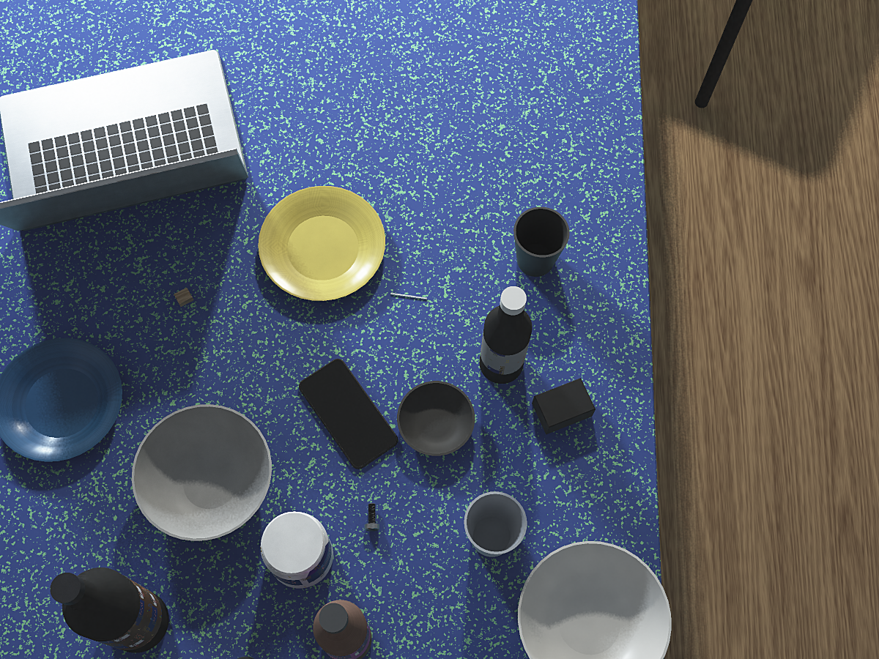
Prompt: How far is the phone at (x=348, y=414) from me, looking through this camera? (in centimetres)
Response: It's about 148 cm away.

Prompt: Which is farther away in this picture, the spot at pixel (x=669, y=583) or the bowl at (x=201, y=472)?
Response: The spot at pixel (x=669, y=583), I'd say.

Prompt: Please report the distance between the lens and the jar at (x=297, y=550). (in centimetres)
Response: Its depth is about 133 cm.

